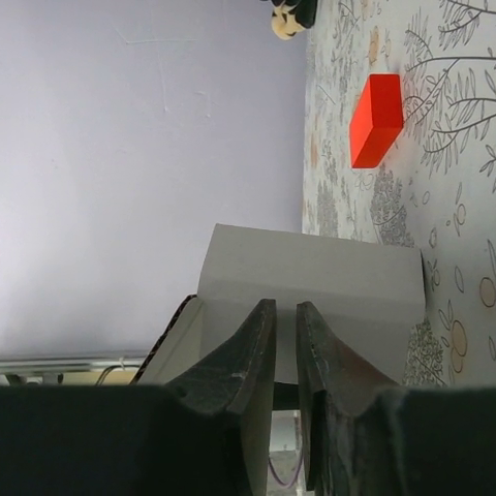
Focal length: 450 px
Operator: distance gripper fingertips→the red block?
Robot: 90 millimetres
